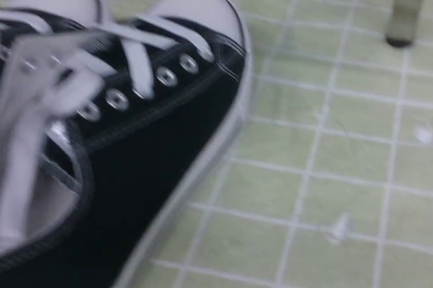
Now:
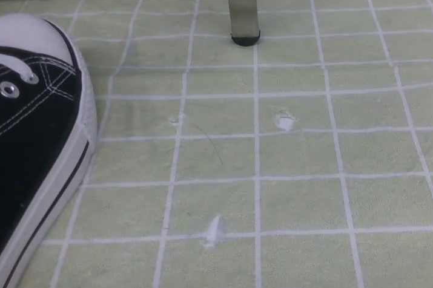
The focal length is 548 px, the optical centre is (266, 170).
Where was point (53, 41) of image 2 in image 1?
[228, 20]
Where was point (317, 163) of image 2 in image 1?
out of view
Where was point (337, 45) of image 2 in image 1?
out of view
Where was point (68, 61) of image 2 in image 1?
[238, 42]
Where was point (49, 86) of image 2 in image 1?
[220, 64]
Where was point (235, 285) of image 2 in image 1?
[354, 285]
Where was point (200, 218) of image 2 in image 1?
[329, 212]
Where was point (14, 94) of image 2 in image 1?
[193, 68]
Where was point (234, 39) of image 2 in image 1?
[387, 39]
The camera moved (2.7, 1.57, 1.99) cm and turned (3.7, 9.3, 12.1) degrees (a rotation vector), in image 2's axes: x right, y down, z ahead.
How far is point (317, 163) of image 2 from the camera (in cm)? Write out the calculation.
Same point in image 1: out of view, so can't triangulate
Depth ≈ 31.5 cm
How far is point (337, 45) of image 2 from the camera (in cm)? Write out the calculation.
Same point in image 1: out of view, so can't triangulate
Depth ≈ 40.4 cm
